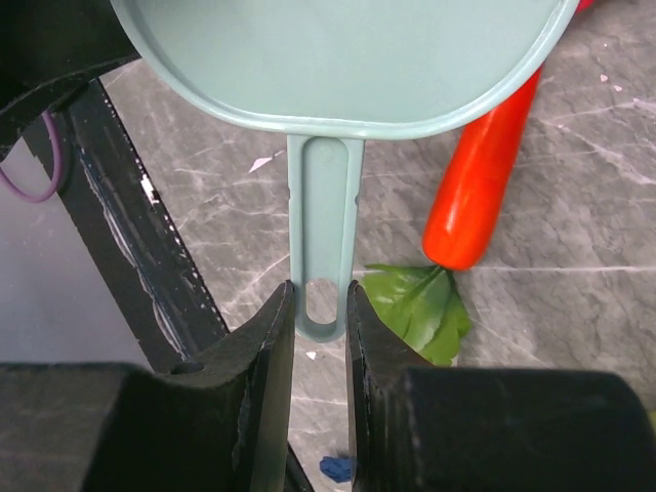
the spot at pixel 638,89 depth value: 24.6cm.
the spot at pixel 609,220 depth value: 26.6cm.
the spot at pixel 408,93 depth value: 10.7cm.
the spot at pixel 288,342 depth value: 8.9cm.
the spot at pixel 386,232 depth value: 32.0cm.
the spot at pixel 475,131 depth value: 25.8cm.
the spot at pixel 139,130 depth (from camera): 38.3cm.
